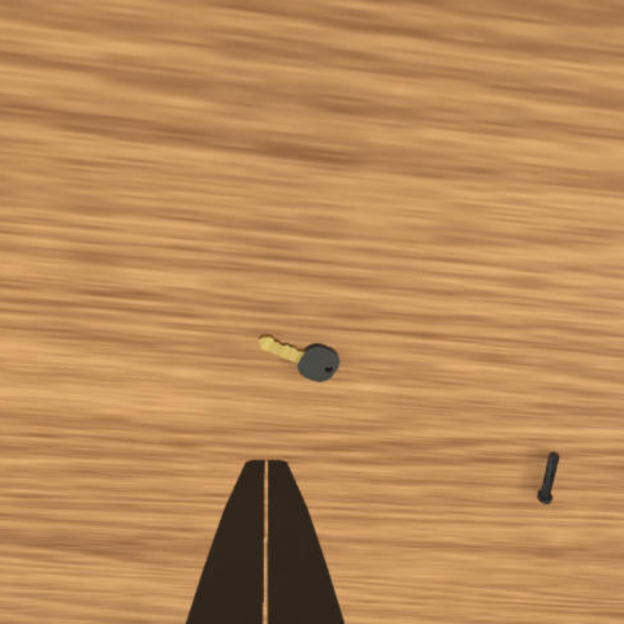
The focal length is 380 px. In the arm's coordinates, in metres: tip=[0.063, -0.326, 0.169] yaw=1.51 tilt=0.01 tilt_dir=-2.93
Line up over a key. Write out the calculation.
Key: at (306, 358)
Spot straight below the gripper: (267, 348)
Offset right in the image: about 0.019 m
Offset up in the image: about -0.003 m
Image right, in the arm's axes = (cos(yaw), sin(yaw)) = (cos(1.51), sin(1.51)) = (0.061, 0.998)
Image up, in the arm's axes = (-sin(yaw), cos(yaw)) = (-0.998, 0.061)
Move = offset right * image right + offset up * image up = 0.019 * (0.061, 0.998) + (-0.003) * (-0.998, 0.061) = (0.004, 0.019) m
New position = tip + move = (0.063, -0.326) + (0.004, 0.019) = (0.067, -0.307) m
Length of the move = sqrt(0.004^2 + 0.019^2) = 0.019 m
Lined up before moving (within 0.02 m)? 0.019 < 0.02, so yes
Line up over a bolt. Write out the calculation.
Bolt: at (549, 479)
Spot straight below the gripper: (267, 348)
Offset right in the image: about 0.168 m
Offset up in the image: about -0.086 m
Image right, in the arm's axes = (cos(yaw), sin(yaw)) = (cos(1.51), sin(1.51)) = (0.061, 0.998)
Image up, in the arm's axes = (-sin(yaw), cos(yaw)) = (-0.998, 0.061)
Move = offset right * image right + offset up * image up = 0.168 * (0.061, 0.998) + (-0.086) * (-0.998, 0.061) = (0.096, 0.162) m
New position = tip + move = (0.063, -0.326) + (0.096, 0.162) = (0.159, -0.164) m
Length of the move = sqrt(0.096^2 + 0.162^2) = 0.188 m
Lined up before moving (within 0.02 m)? 0.188 >= 0.02, so no
